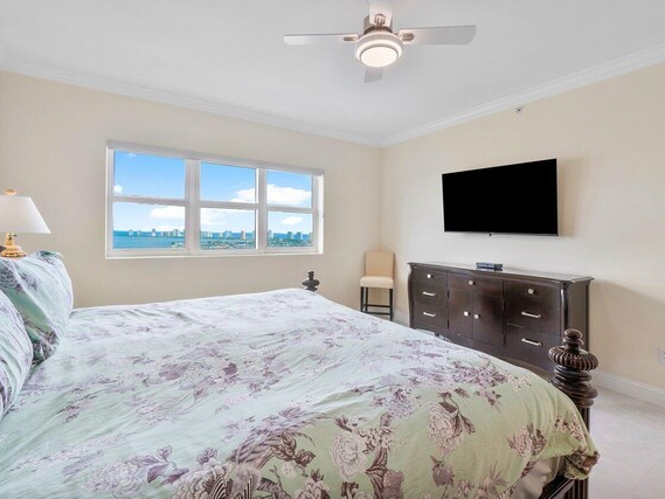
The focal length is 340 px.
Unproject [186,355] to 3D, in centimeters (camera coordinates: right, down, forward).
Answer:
(-57, 41, 133)

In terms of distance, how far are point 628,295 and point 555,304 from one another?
57 centimetres

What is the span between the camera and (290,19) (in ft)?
7.17

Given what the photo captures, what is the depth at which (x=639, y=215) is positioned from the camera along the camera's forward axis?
2.51 meters

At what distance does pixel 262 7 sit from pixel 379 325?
6.60ft

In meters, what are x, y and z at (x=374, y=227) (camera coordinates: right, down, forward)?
(0.61, -0.32, 4.87)

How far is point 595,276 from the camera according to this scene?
2755mm

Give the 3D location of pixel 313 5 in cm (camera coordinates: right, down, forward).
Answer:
(-11, -147, 204)

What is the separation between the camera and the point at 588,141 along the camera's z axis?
2.78m

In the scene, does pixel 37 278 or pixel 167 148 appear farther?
pixel 167 148

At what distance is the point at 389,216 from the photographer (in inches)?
188

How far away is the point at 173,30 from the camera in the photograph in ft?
7.65

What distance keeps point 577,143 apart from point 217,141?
11.4ft

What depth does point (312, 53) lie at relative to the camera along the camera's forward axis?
255 cm

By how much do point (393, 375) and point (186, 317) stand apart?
1.28m

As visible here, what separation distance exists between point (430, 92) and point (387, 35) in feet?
5.26

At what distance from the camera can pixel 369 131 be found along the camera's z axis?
447 cm

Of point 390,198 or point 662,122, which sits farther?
point 390,198

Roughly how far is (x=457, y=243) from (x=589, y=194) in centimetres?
136

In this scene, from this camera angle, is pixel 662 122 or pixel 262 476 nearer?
pixel 262 476

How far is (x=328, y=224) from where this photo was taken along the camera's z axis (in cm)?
445

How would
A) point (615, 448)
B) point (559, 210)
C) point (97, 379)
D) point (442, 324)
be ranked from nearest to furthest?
point (97, 379) → point (615, 448) → point (559, 210) → point (442, 324)

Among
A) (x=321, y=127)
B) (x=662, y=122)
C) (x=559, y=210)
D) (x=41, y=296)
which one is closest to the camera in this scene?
(x=41, y=296)
